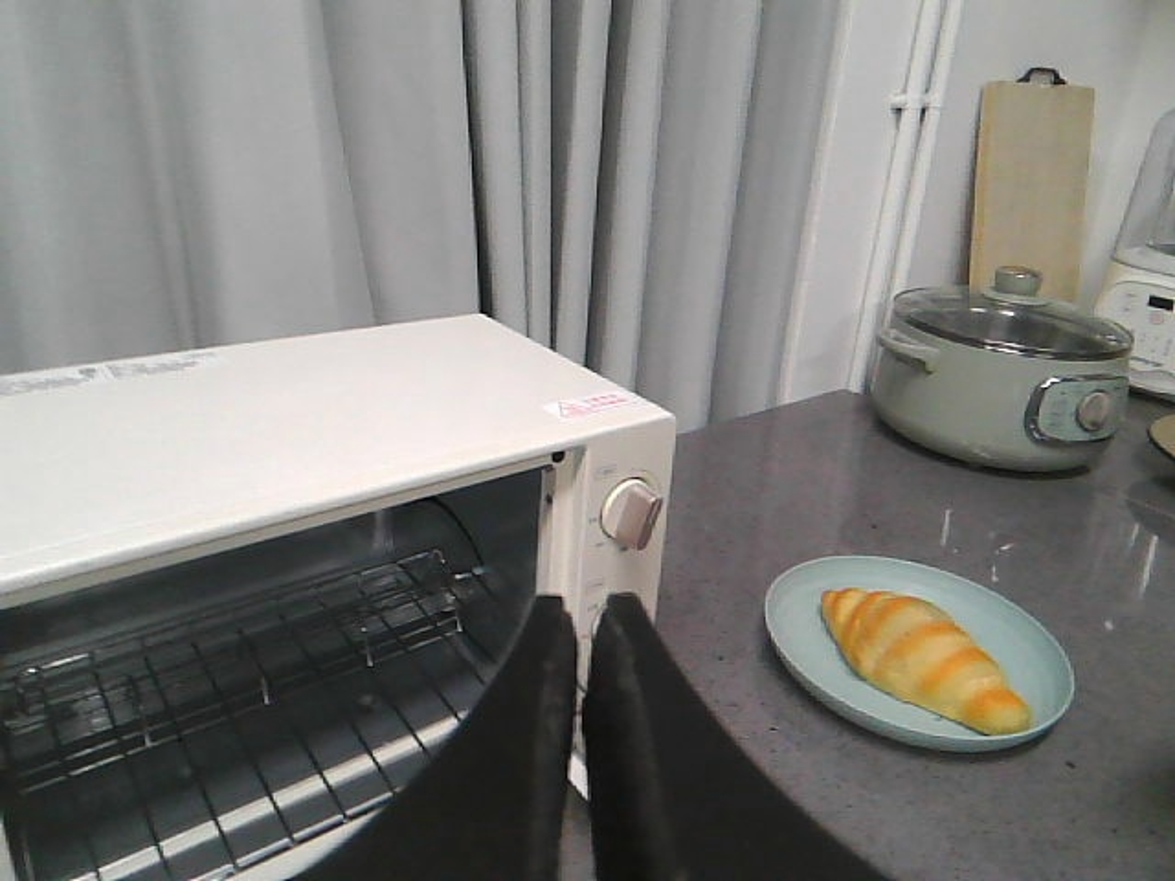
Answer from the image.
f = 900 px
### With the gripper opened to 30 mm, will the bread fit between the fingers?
nope

